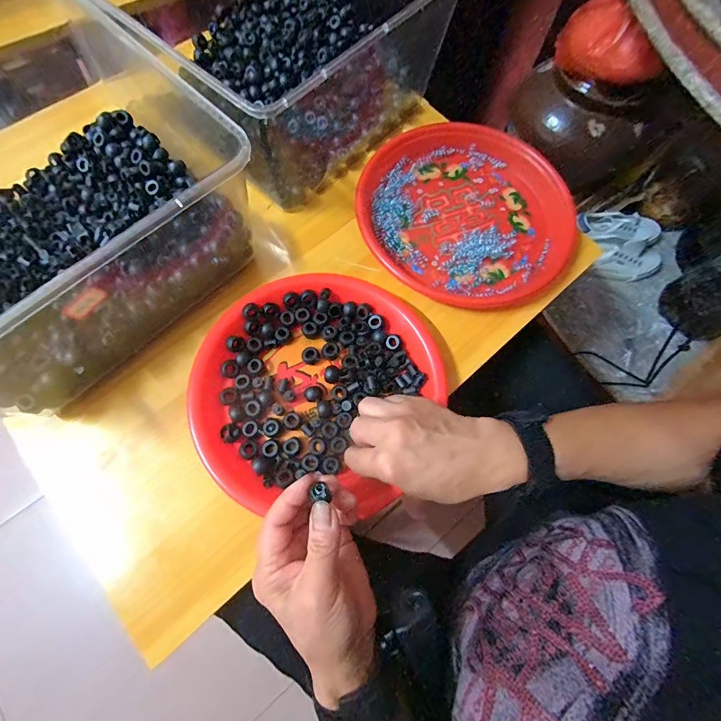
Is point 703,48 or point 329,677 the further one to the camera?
point 703,48

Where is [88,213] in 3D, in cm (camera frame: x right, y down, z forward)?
(-28.9, -15.6, 39.0)

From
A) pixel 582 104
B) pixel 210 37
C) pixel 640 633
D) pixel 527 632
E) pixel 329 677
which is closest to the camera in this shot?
pixel 640 633

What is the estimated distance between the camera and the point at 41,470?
1.113ft

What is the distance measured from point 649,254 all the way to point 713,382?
337 mm

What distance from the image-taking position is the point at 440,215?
1.405ft

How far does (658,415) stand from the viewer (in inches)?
11.06

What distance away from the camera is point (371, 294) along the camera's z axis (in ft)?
1.23

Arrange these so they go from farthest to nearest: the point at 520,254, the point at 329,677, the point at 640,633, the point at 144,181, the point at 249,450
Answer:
the point at 520,254
the point at 144,181
the point at 249,450
the point at 329,677
the point at 640,633

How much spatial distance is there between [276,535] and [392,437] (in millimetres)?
104

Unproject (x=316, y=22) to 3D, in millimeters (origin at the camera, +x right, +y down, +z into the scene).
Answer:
(-54, -414, 451)

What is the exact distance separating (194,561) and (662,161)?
3.866ft

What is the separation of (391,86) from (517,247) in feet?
0.86

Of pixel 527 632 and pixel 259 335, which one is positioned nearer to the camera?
pixel 527 632

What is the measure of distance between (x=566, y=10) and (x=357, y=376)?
2.997 feet

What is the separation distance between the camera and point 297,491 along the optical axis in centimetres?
26.0

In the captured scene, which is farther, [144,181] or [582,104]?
[582,104]

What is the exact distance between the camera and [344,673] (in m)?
0.24

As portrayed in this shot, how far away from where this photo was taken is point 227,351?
1.158 ft

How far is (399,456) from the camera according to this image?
26.0 cm

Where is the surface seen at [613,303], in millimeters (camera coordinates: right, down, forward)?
(621, -140, 905)

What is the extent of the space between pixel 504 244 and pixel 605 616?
35.2 cm

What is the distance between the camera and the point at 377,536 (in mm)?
750
